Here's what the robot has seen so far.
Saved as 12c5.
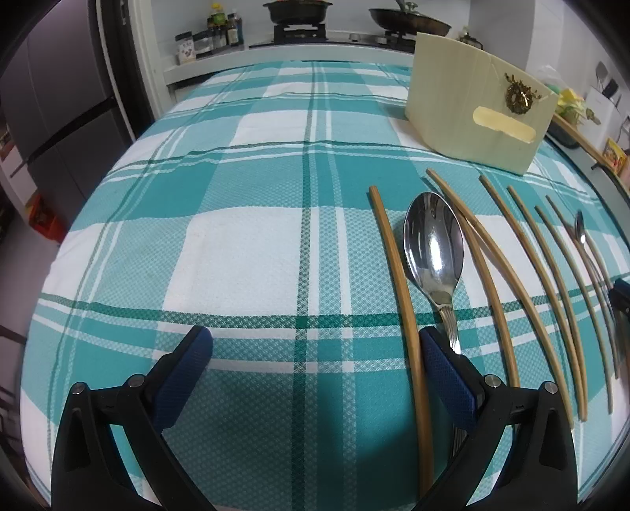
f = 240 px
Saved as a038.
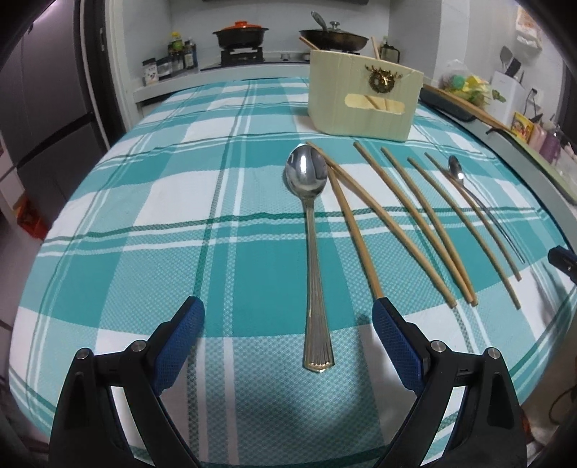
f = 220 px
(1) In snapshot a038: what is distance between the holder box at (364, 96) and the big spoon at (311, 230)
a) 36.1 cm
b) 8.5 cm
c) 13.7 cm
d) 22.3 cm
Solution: d
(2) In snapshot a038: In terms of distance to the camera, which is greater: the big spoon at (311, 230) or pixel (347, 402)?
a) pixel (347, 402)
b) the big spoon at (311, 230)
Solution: b
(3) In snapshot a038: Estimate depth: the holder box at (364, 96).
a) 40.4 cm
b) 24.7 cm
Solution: b
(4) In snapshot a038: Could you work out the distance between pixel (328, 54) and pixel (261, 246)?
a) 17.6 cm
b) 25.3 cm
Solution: b
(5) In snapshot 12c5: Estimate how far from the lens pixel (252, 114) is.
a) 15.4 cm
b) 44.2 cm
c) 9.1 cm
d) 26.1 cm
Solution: d
